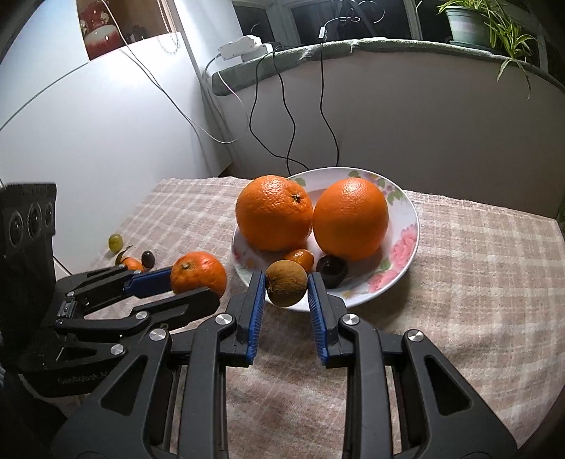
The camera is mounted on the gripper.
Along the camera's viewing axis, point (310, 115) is 19.4 in out.
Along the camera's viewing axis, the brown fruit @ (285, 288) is 4.6 in out.
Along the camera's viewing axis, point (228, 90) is 20.7 in out.
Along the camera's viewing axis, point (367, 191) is 6.3 in out.
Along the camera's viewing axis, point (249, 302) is 3.6 in out.
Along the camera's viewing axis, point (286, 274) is 4.7 in out.
